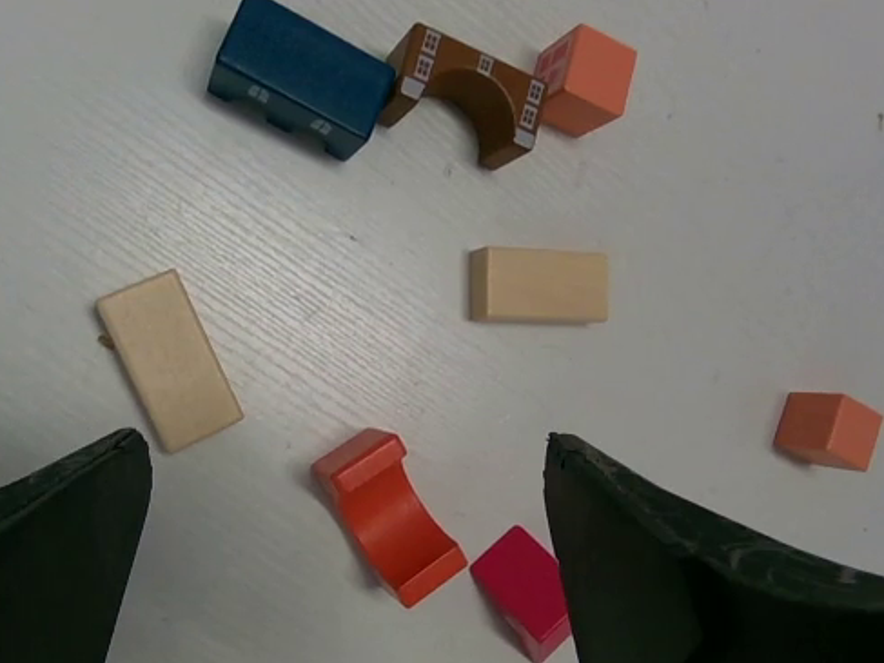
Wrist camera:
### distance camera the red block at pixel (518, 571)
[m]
0.30 meters.

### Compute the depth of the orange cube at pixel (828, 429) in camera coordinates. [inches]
The depth is 13 inches.

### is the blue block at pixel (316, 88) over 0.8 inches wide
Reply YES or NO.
YES

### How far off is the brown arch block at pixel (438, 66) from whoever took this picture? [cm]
I'd estimate 26 centimeters.

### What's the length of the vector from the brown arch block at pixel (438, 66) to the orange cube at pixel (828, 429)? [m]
Around 0.25 meters, point to point.

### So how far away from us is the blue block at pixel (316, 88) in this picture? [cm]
Approximately 25 centimeters.

